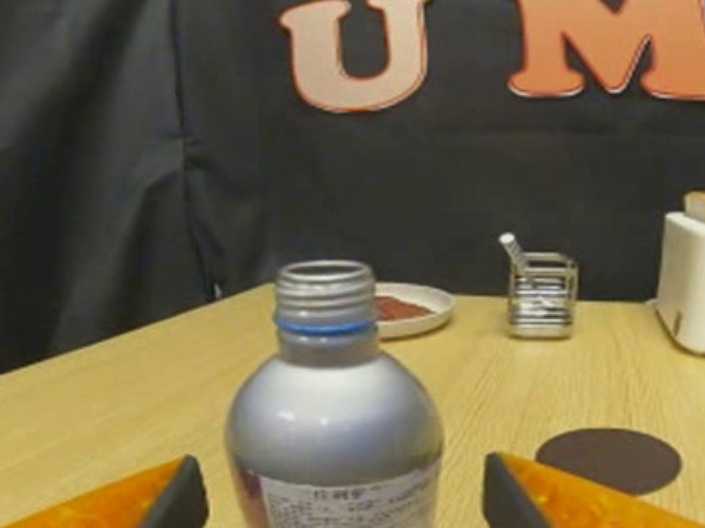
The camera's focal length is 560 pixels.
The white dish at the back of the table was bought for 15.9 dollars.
- closer to camera: the spot at pixel <328, 343> or the round dark coaster @ <607, 459>?
- That's the spot at pixel <328, 343>.
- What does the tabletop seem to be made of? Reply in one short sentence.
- It seems to be made of light wood or a wood-look material.
- Could you tell me how far apart the round dark coaster @ <607, 459> and the bottle @ <337, 454> really are? In inches, please.
- ~9.5 in
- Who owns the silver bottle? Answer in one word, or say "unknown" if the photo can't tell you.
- Unknown
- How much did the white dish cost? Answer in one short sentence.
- The white dish cost 15.9 dollars.
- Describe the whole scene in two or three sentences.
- An open silver bottle with a printed label stands between two orange-and-black gripper fingers at a light wood-look table. Behind it are a white dish holding something reddish-brown, a small clear container with a white stick-like item, a dark round disc and a white object at the right edge. A black cloth backdrop with large orange letters hangs behind the table.
